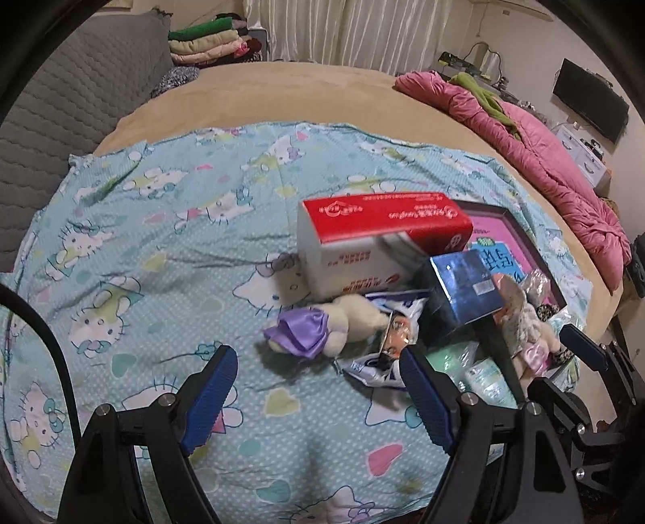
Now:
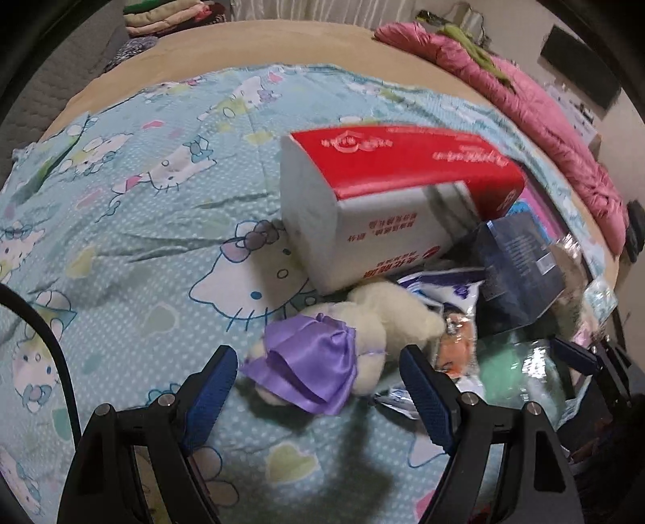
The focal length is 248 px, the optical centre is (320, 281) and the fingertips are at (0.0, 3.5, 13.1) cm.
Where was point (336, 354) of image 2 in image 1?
[315, 326]
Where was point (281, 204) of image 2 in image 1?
[297, 244]
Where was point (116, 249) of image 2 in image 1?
[182, 257]
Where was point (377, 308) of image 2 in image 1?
[344, 306]
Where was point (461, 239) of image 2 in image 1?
[417, 270]
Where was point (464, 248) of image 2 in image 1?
[418, 276]
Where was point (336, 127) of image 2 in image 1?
[332, 196]
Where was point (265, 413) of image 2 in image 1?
[271, 366]
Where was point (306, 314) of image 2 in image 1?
[303, 308]
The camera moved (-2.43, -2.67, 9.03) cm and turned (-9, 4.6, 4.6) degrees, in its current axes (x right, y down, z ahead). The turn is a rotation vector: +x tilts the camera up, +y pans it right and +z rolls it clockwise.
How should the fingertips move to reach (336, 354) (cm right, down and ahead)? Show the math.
In image 1: (315, 326)
Lens distortion: small
Without the rotation = (315, 326) rotated by (9, -4.6, -4.6) degrees = (297, 288)
Disparity in y = 288 - 354 = -66 px
Pixels from centre = 288 - 281 = 7 px
Depth = (focal length * move down - pixels from centre * move ahead) / disparity = (248 * (-2.67) - 7 * 9.03) / (-66) = (-662.16 - 63.21) / (-66) = -725.37 / (-66) = 11.0 cm
Right of the camera = (x - centre x) * depth / focal length = (336 - 320) * 11.0 / 248 = 0.7 cm
Down from the camera = (y - centre y) * depth / focal length = (354 - 281) * 11.0 / 248 = 3.2 cm
Offset = (right, down, depth) - fingertips = (0.7, 3.2, 11.0) - (0.0, 3.5, 13.1) = (0.7, -0.3, -2.1) cm
Would the fingertips close on that exact spot? yes
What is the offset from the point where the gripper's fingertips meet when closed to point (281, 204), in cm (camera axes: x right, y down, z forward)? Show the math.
In image 1: (297, 244)
Lens distortion: small
Without the rotation = (297, 244) rotated by (9, -4.6, -4.6) degrees = (271, 205)
Disparity in x = 271 - 281 = -10 px
Pixels from centre = 271 - 320 = -49 px
Depth = (focal length * move right - pixels from centre * move ahead) / disparity = (248 * (-2.43) - (-49) * 9.03) / (-10) = (-602.64 - (-442.47)) / (-10) = -160.17 / (-10) = 16.0 cm
Right of the camera ~ -2.6 cm
Down from the camera ~ -5.2 cm
Offset = (right, down, depth) - fingertips = (-2.6, -5.2, 16.0) - (0.0, 3.5, 13.1) = (-2.6, -8.7, 2.9) cm
Would the fingertips close on that exact spot? no
